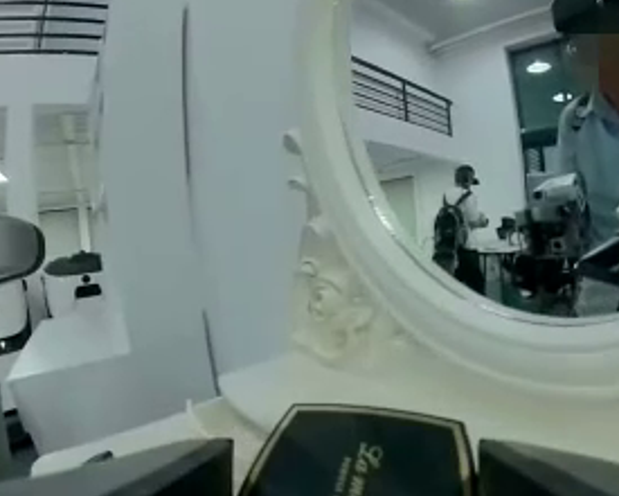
Operator: If I'm looking through this camera, how far away is the surface at [354, 217]? In centimetres, please. Roughly is fine.
Robot: The camera is 35cm from the surface at [354, 217].
Operator: If I'm looking through this camera, how far away is the surface at [219, 300]? In centimetres, please. Roughly is fine.
Robot: The camera is 91cm from the surface at [219, 300].
Operator: If I'm looking through this camera, how far away is the surface at [277, 7]? In centimetres, please. Roughly is fine.
Robot: The camera is 53cm from the surface at [277, 7].
Operator: If I'm looking through this camera, how far away is the surface at [52, 384]? In centimetres, please. Roughly is fine.
Robot: The camera is 77cm from the surface at [52, 384].
Operator: If I'm looking through this camera, how far away is the surface at [259, 231]? In centimetres, please. Roughly is fine.
Robot: The camera is 67cm from the surface at [259, 231].
